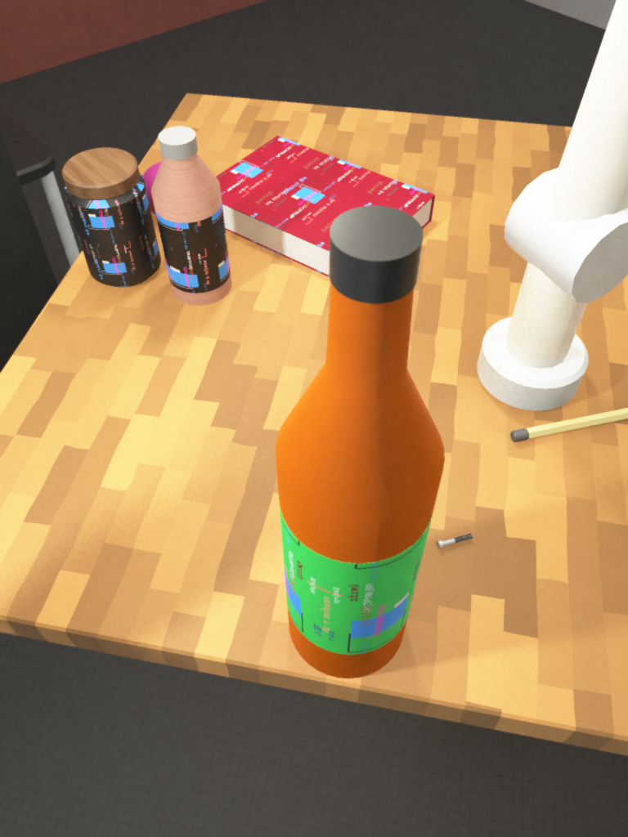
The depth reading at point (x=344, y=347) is 0.244 meters.
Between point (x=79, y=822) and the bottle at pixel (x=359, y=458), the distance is 1.027 meters.
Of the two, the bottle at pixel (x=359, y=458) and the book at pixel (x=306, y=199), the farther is the book.
